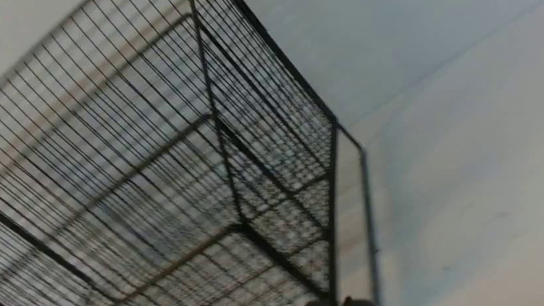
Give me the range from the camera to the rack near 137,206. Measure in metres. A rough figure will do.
0.69 metres
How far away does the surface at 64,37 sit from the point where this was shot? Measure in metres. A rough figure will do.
0.60 metres
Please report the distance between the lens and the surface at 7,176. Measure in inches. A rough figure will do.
27 inches
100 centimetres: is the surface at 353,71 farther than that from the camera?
No
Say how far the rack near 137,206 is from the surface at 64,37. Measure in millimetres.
202 millimetres
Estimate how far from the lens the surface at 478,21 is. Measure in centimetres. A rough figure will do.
54 centimetres
